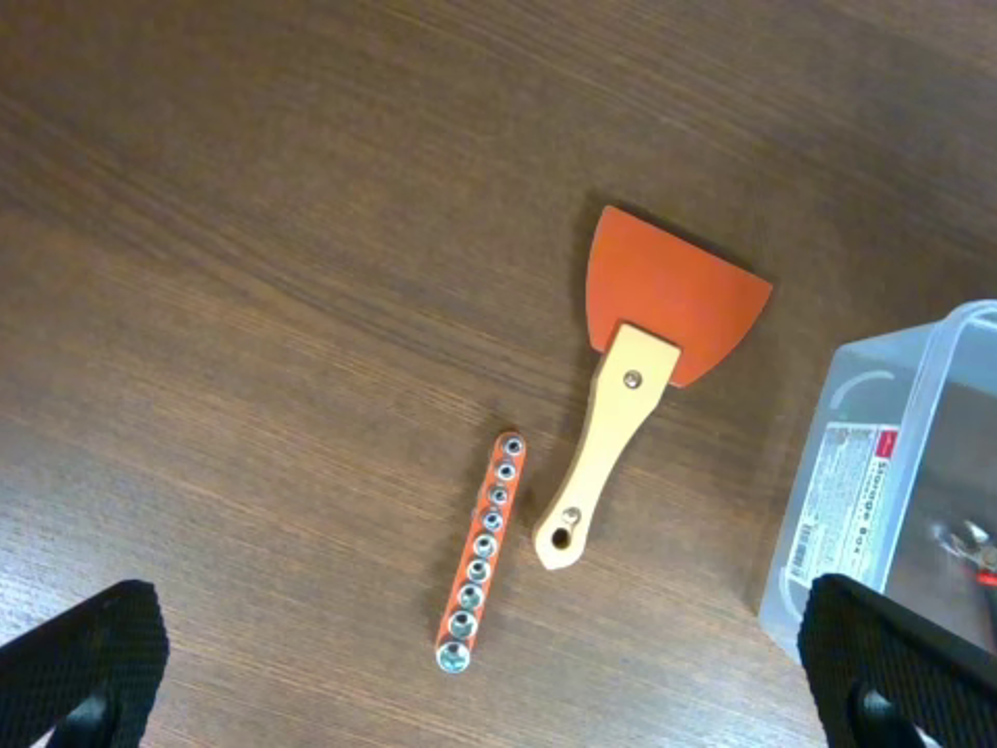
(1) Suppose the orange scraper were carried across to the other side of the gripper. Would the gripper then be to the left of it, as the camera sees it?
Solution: no
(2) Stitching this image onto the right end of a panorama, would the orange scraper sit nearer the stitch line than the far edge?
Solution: no
